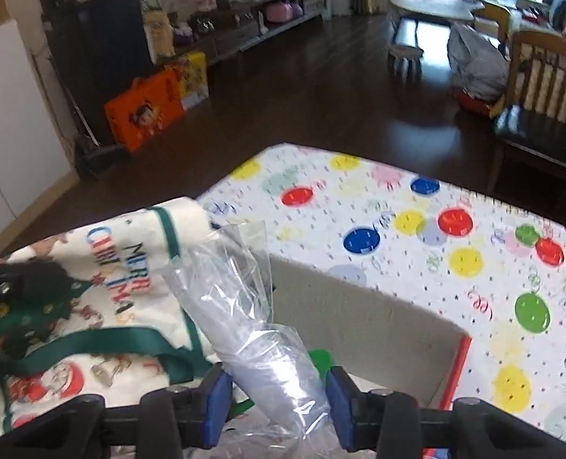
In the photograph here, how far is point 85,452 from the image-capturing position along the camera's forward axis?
61 millimetres

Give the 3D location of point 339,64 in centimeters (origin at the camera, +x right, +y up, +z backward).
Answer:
(41.6, 124.3, -282.9)

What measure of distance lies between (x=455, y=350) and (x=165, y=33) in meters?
2.448

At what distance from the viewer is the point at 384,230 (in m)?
0.447

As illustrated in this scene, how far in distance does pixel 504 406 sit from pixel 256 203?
0.357 meters

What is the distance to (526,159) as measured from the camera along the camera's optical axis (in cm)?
118.4

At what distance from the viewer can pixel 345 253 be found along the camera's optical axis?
0.423m

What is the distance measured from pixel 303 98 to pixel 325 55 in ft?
2.852

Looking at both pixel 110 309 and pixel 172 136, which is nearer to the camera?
pixel 110 309

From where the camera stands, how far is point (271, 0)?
3.112m

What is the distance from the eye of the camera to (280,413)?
4.75 inches

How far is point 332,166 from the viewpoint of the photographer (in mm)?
543

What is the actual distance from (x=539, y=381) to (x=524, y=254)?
161 mm

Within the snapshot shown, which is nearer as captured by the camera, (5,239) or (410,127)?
(5,239)

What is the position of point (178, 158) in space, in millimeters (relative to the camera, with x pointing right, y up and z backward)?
(-520, 363, -1961)

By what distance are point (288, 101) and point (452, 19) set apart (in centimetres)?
137.3

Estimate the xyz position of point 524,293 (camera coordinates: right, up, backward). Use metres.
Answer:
(0.253, -0.059, -0.365)

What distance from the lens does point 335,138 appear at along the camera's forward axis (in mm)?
2014

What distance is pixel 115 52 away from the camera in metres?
1.864

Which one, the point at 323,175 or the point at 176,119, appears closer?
the point at 323,175

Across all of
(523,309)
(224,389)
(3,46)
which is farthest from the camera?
(3,46)

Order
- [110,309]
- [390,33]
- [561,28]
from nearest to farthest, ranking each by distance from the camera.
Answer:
[110,309] → [561,28] → [390,33]

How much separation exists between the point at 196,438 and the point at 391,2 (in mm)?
3289
